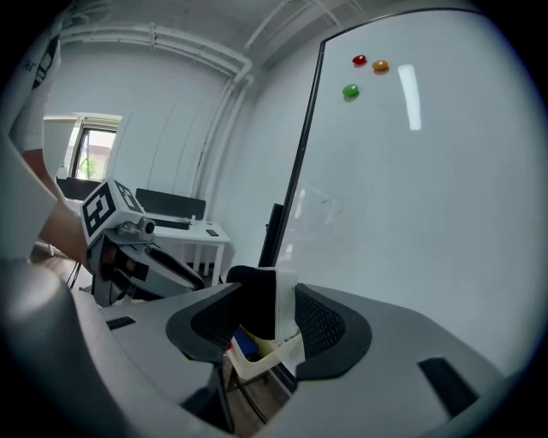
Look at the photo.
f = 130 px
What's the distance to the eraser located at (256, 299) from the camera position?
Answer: approximately 0.3 ft
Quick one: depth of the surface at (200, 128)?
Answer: approximately 4.2 ft
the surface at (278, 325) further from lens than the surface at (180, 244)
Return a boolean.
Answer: false
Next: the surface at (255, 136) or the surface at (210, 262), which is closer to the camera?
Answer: the surface at (255, 136)
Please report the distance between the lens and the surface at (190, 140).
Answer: approximately 4.1 ft
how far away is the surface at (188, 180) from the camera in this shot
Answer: approximately 4.4 ft
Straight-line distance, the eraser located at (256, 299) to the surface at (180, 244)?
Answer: approximately 5.8 ft
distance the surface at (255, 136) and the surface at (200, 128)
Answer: approximately 2.3 ft
